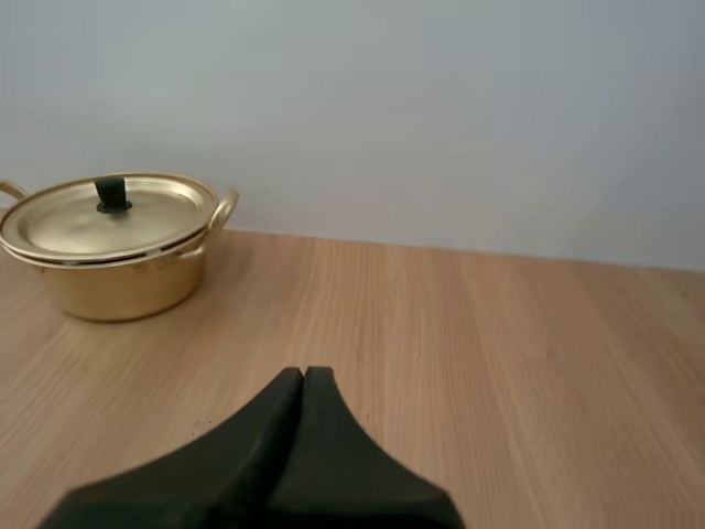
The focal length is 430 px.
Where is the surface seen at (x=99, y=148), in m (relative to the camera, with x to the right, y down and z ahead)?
(-0.280, -0.133, 0.464)

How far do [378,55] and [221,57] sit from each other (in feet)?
0.490

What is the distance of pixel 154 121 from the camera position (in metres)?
0.445

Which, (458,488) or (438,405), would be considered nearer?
(458,488)

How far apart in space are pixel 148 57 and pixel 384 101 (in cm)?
23.4

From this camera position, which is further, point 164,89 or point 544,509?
point 164,89

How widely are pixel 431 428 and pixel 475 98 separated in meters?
0.306

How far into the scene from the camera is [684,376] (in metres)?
0.350

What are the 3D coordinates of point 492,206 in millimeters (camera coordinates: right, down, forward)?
(152, -69, 471)

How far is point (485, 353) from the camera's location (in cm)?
35.4

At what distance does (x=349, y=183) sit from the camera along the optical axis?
18.41 inches

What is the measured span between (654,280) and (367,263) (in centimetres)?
32.3

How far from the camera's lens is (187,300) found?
0.386 meters

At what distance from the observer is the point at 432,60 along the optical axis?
1.296 feet

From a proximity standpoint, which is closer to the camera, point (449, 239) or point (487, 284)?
point (487, 284)

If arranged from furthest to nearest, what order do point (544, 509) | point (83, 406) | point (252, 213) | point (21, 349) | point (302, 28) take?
point (252, 213) > point (302, 28) > point (21, 349) > point (83, 406) > point (544, 509)

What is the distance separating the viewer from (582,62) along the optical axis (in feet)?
1.272

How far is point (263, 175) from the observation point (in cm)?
46.9

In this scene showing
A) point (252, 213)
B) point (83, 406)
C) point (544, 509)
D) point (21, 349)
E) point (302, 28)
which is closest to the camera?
point (544, 509)

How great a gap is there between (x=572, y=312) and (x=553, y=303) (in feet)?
0.061

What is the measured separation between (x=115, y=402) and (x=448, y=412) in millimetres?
230

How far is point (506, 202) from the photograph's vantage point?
46.6 centimetres

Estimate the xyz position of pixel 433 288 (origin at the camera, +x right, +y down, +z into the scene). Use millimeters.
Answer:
(78, 19, 429)
